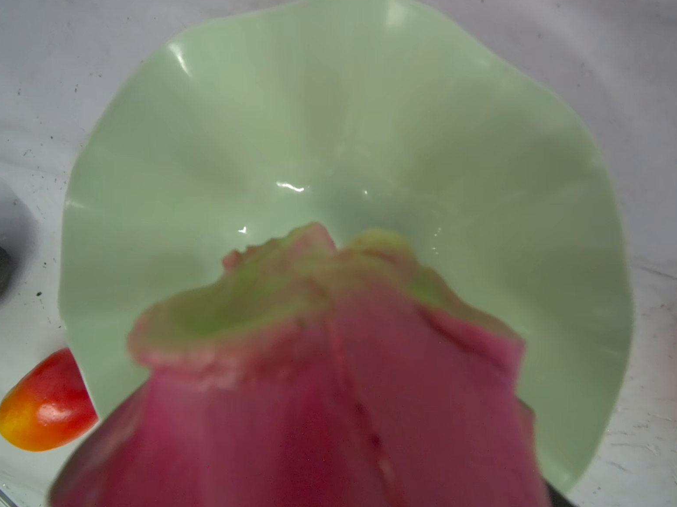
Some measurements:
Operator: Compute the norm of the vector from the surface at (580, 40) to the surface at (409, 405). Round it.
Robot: 7 inches.
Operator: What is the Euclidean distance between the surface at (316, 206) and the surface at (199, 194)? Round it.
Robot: 2 inches.
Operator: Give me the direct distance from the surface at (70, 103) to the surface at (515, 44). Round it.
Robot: 10 inches.
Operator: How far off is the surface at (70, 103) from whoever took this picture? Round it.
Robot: 6 inches.
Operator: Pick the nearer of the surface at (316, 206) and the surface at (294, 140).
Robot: The surface at (294, 140).
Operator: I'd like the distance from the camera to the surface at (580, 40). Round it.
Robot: 6 inches.
